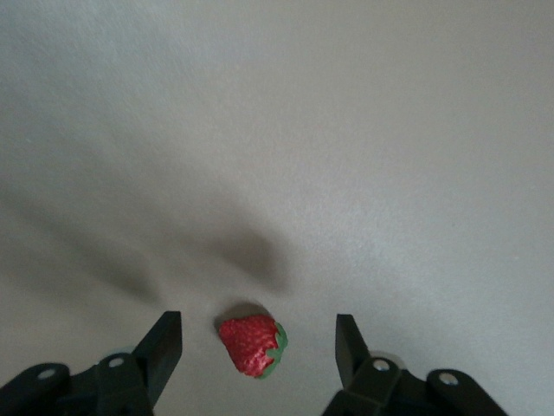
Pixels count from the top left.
Could you work out the distance between the loose strawberry at pixel column 252, row 345 and the brown bench at pixel column 346, row 130, in cm?
=> 12.3
Could you work out the distance between the spot at column 301, row 180 and the spot at column 328, row 149, in cm?
=> 2.2
Could you work out the distance between the spot at column 302, row 401 and the spot at column 188, row 214, in cm?
=> 13.4
Could you work out the distance between the spot at column 481, row 237 and the spot at column 484, row 68, in cm?
=> 9.9
